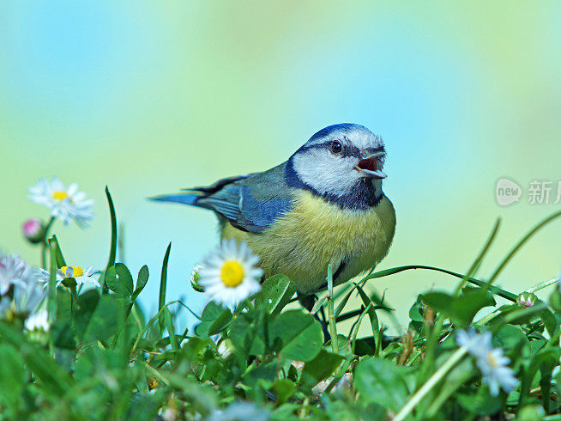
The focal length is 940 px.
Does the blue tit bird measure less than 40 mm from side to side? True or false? False.
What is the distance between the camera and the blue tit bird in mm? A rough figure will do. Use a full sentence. The camera sees the blue tit bird at a depth of 345 mm.
